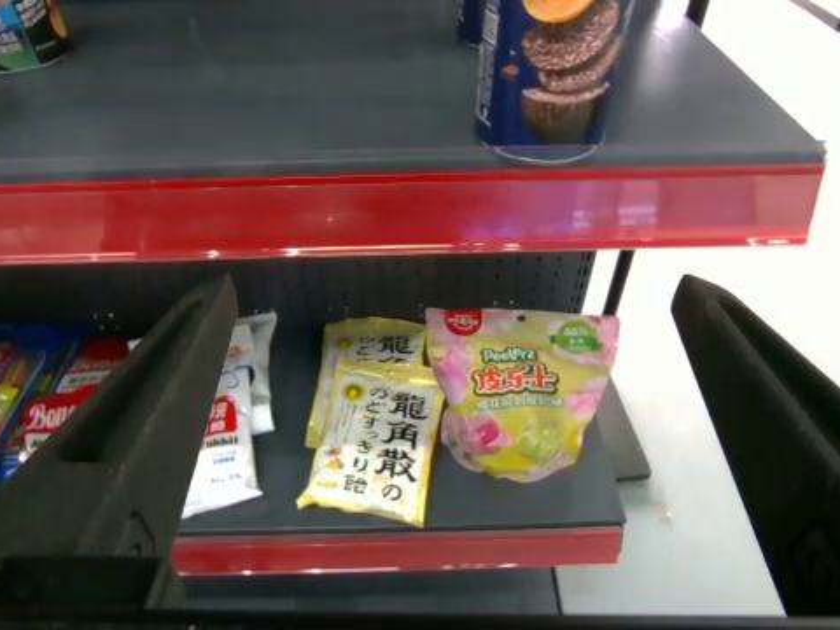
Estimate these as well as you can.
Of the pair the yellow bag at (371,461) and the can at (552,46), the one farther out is the yellow bag.
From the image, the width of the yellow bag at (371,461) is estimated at 119 millimetres.
